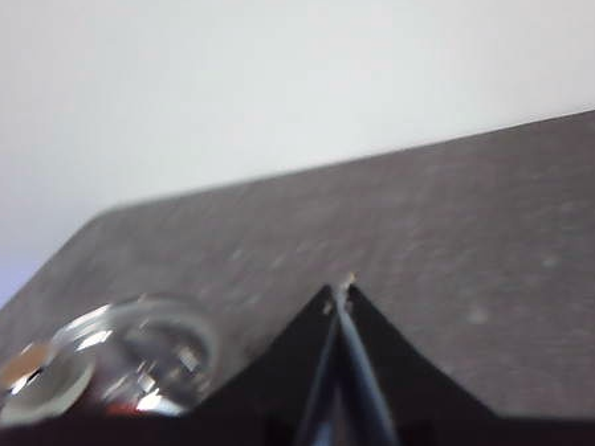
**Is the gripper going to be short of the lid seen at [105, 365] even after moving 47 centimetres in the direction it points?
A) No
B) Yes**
A

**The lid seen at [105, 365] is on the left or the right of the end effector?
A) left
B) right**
A

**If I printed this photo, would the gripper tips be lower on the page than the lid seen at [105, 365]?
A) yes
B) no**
B

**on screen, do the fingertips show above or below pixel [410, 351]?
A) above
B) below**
A

